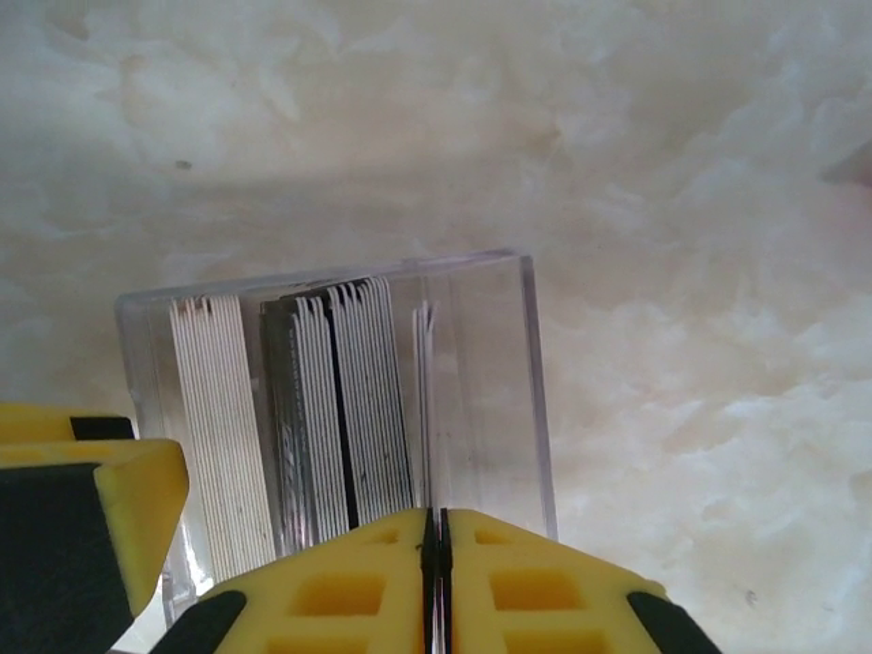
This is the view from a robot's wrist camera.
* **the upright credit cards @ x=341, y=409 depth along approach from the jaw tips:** 2.4 cm
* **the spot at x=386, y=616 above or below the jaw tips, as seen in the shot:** below
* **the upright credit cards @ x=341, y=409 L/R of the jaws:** left
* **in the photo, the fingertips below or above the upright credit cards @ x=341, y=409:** below
